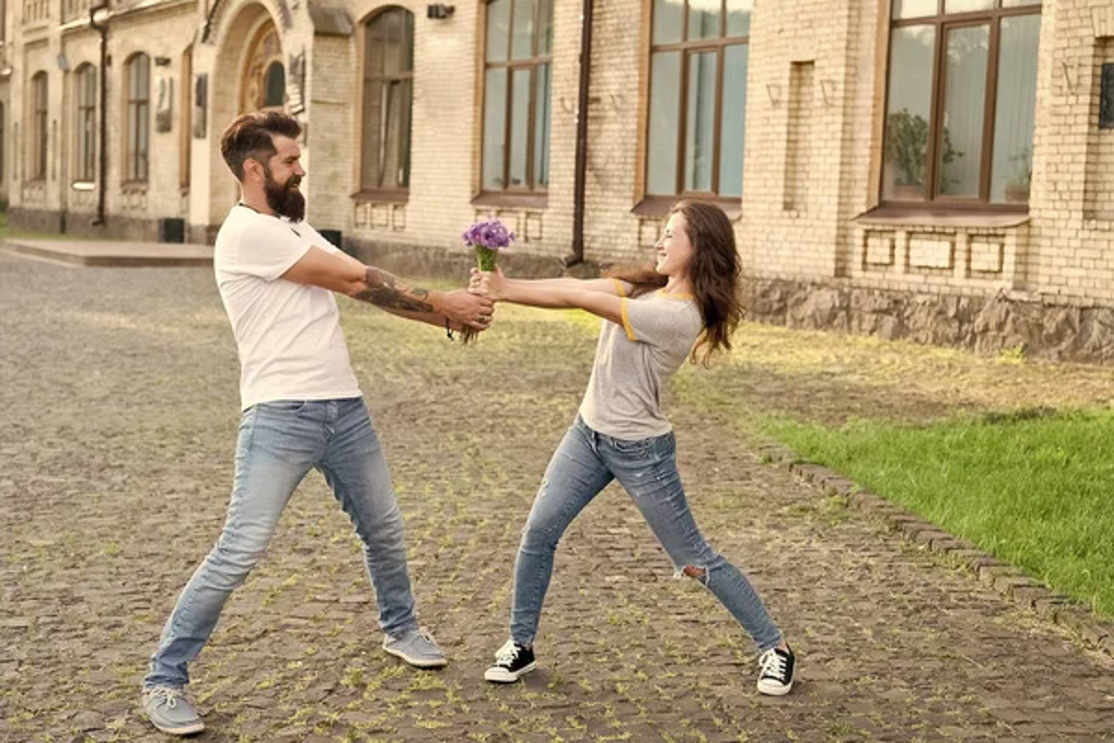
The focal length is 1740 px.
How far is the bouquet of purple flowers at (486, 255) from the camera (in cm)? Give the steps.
Opposite edges: (505, 224), (461, 339)
True size ≈ 36.0 cm
Apparent size = √((505 − 461)² + (339 − 224)²) = 123 px
Depth = focal length × true size / apparent size = 1740 × 36.0 / 123 = 509.3 cm
